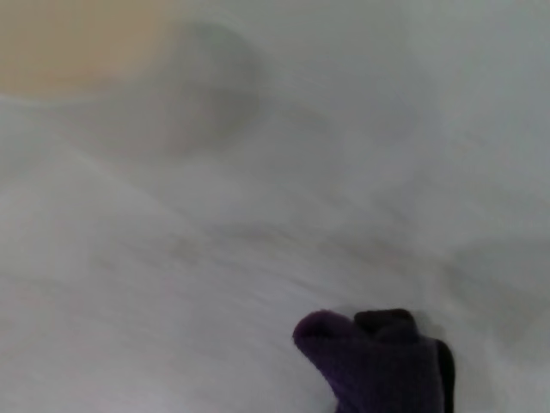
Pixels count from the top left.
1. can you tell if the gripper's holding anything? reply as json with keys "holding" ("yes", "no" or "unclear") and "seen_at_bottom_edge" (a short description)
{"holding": "unclear", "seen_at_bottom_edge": "dark purple, fabric-like shape with black parts beside it"}
2. Roughly how far is the tabletop at (257, 283) from the point at (201, 249) in the actual scene (cm)?
2.8
3. How far away does the tabletop at (257, 283) sit from the point where this was shot (cm)?
21.7
4. The point at (505, 54) is how far from the camera (cm)?
23.2
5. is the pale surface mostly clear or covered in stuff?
mostly clear
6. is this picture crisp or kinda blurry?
pretty blurry and soft
7. Where along the depth axis is the point at (259, 175), counting from the camera (cm)?
22.6
